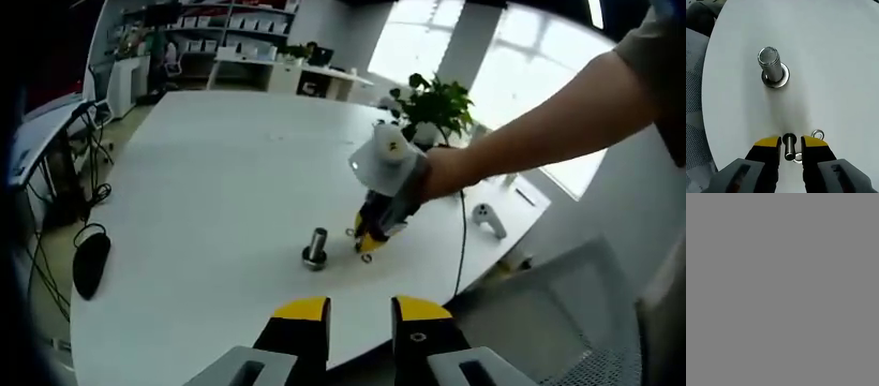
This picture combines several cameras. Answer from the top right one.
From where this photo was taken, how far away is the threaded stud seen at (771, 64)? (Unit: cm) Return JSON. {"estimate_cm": 8.1}
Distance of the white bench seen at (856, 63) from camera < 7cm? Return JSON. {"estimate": false}
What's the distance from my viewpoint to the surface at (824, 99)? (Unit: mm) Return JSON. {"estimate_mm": 137}
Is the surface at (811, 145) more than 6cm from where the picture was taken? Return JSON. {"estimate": true}
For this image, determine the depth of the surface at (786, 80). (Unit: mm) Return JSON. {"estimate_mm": 128}
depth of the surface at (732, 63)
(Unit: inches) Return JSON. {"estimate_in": 6.1}
